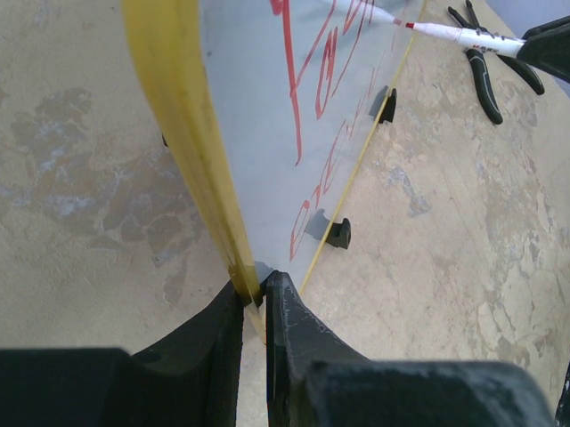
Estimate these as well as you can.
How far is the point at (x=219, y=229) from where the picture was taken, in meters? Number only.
0.093
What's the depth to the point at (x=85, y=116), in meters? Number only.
0.275
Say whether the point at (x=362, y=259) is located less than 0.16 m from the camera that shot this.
no
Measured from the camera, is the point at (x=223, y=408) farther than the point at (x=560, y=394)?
no
